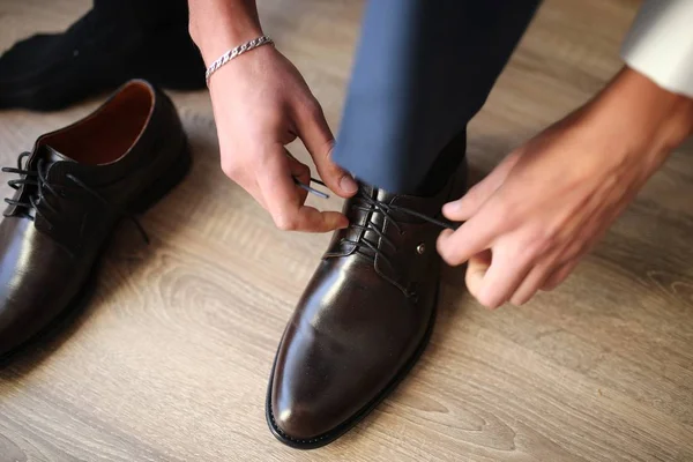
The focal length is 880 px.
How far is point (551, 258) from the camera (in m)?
0.695
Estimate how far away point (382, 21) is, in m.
0.604
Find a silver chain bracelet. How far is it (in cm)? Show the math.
Position in the image: (236, 53)
Edge pixels: (205, 74), (268, 37)
Apparent size = sqrt((268 - 205)^2 + (74 - 37)^2) = 73 px
Actual size: about 6.2 cm
Distance from the camera = focal length * actual size / apparent size = 880 * 6.2 / 73 = 74.7 cm
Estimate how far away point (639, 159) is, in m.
0.676
